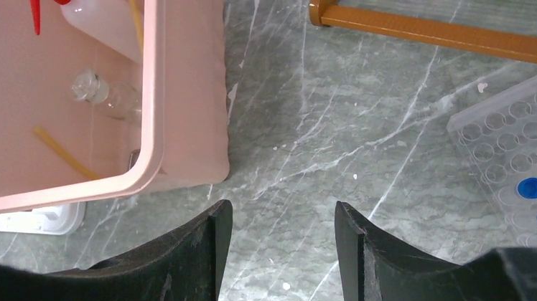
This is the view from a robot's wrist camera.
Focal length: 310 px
Since the pink bin at column 180, row 137 won't move, the blue cap at column 531, row 186 must go to the left in the image to meet it.
Toward the pink bin at column 180, row 137, the blue cap at column 531, row 186 must move in the image in this vertical direction: up.
